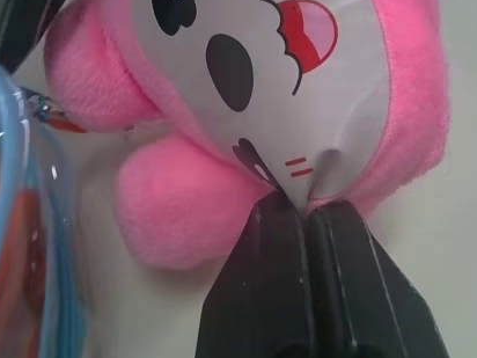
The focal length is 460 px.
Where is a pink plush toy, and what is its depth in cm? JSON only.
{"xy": [269, 24], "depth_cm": 9.0}
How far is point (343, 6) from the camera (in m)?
0.086
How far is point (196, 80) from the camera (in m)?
0.104
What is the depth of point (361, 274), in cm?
6.7
